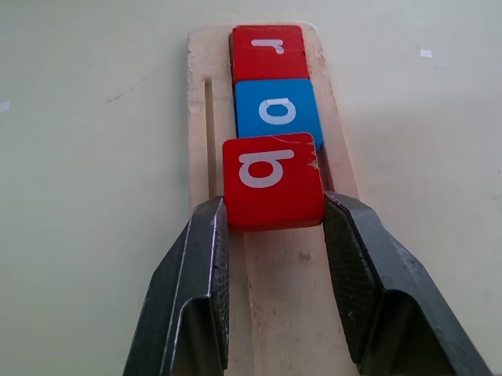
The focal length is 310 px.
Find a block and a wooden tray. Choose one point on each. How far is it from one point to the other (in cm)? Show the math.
Block: pixel (272, 186), depth ≈ 9.4 cm
Wooden tray: pixel (286, 332), depth ≈ 9.0 cm
Offset across the image ≈ 4.3 cm
Depth offset = 9.4 - 9.0 = 0.4 cm
Total distance = √(offset across the image² + depth offset²) = √(4.3² + 0.4²) = 4.3 cm
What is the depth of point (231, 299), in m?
0.095
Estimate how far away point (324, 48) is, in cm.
13.9
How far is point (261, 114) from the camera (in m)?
0.115
